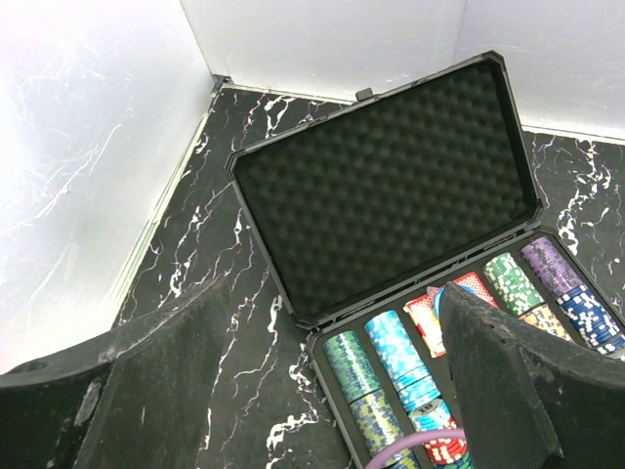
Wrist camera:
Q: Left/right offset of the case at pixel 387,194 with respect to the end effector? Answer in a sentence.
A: To be in line with the case at pixel 387,194, the fingertips should slide 2.3 inches to the right.
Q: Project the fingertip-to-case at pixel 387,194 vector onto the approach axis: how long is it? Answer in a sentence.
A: The gripper's remaining advance to be level with the case at pixel 387,194 is 10.7 inches.
